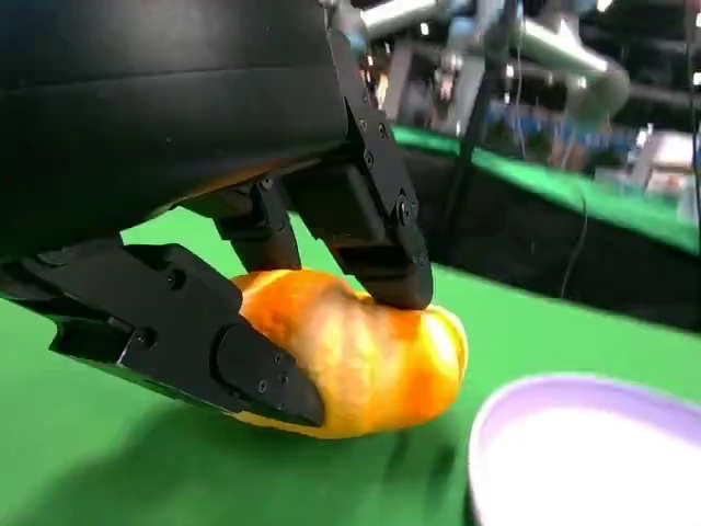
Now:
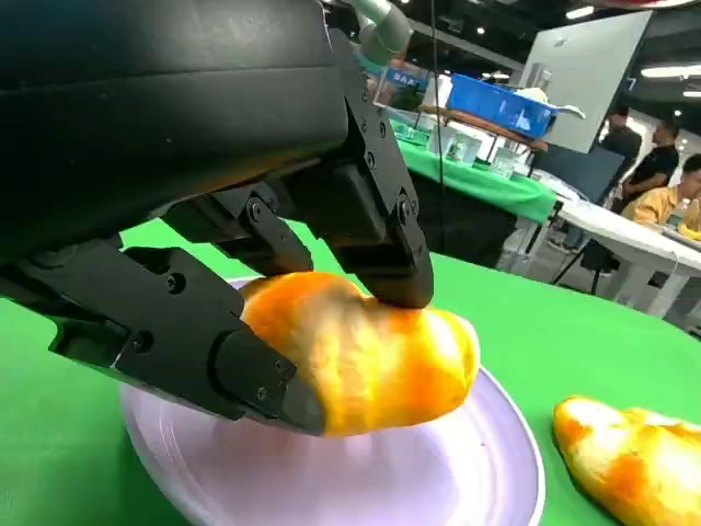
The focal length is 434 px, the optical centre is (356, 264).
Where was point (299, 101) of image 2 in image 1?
moved
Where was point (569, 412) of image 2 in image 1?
out of view
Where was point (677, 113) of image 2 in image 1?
out of view
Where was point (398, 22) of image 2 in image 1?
[617, 84]
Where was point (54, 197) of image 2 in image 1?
on the gripper
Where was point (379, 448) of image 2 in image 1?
out of view
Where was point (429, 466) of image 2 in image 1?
out of view
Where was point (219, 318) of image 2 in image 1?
on the gripper
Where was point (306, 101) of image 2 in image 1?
moved
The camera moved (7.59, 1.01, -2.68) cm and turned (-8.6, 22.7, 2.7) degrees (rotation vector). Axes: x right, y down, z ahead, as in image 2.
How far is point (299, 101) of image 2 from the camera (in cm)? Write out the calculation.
Match in image 1: it moved, so can't triangulate
Depth by eye ≈ 7.7 cm
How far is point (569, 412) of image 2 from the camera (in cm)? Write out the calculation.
Match in image 1: out of view, so can't triangulate
Depth by eye ≈ 25.1 cm
